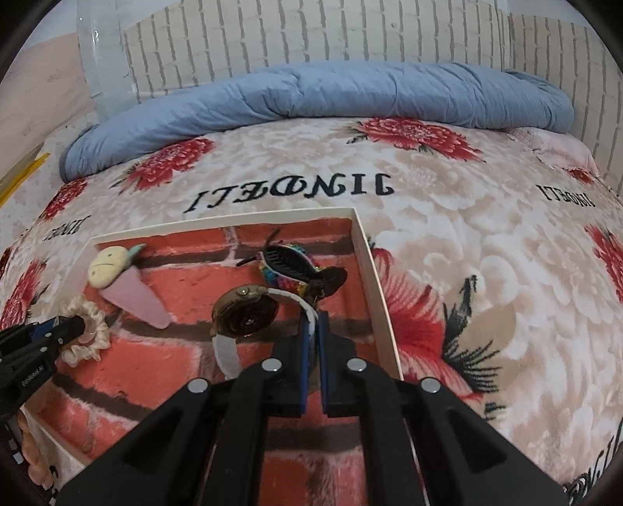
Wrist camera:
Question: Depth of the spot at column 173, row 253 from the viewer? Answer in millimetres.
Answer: around 224 mm

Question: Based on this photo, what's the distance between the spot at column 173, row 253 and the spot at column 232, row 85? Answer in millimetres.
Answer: around 522 mm

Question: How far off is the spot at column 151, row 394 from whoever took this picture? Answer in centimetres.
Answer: around 12.4 cm

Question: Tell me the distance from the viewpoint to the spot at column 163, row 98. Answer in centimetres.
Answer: around 55.7 cm

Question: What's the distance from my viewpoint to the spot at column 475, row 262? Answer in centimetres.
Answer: around 19.2 cm

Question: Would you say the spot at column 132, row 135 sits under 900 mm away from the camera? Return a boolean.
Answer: true

